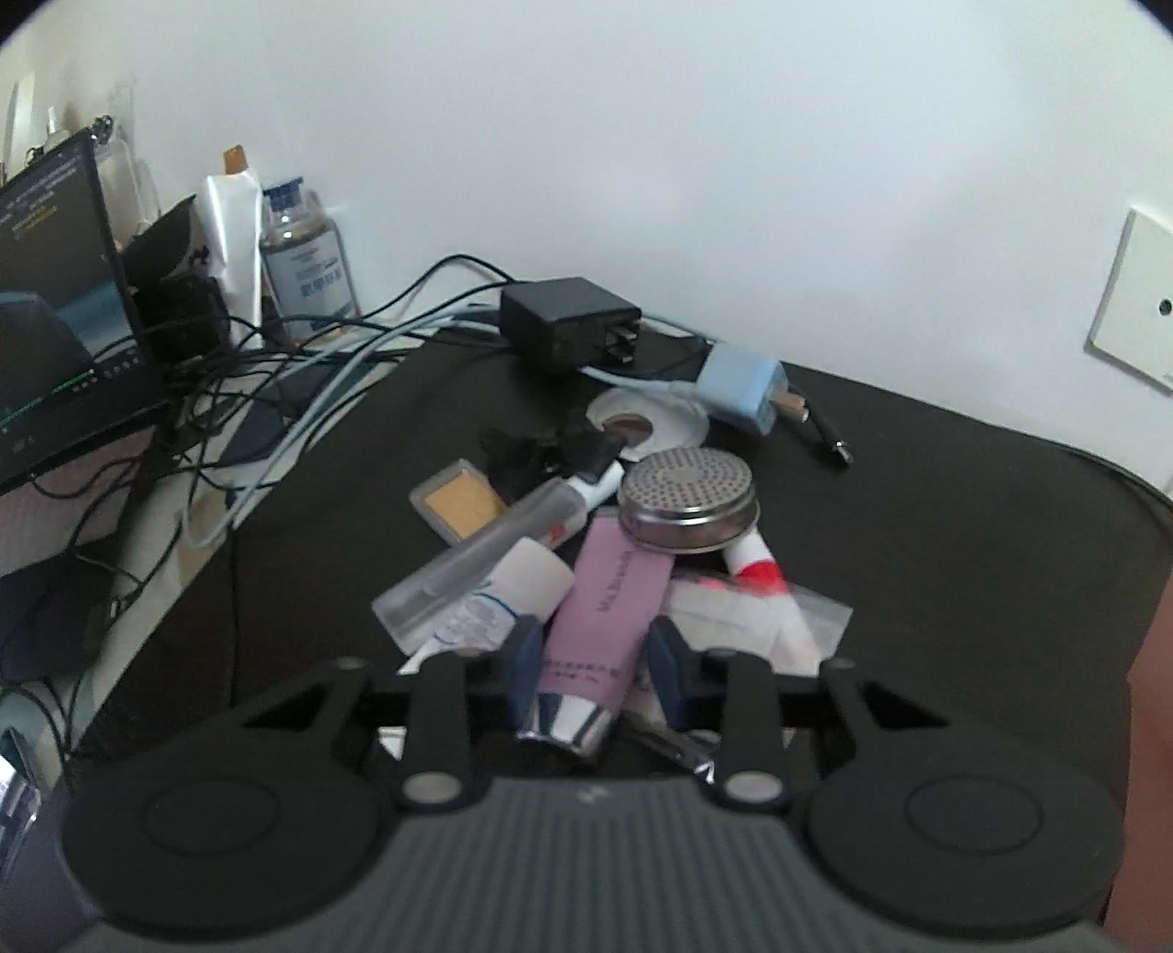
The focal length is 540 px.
Is the x-value of the red-and-white tube @ (762, 578) larger than that of the white tube @ (498, 600) in the image?
Yes
Does a tool sliding straight from the white tube @ (498, 600) to the blue plug move toward the image's right edge?
Yes
If this photo were turned upside down, which would then appear higher in it: the black charger or the white tube @ (498, 600)?
The white tube
Which direction, as seen by the camera, would carry the black charger away from the red-and-white tube @ (762, 578) rather than toward it: left or right?
Left
If the only one of the pink tube @ (608, 608) and the black charger left unmoved is the one nearest the lens, is the black charger left unmoved?
No
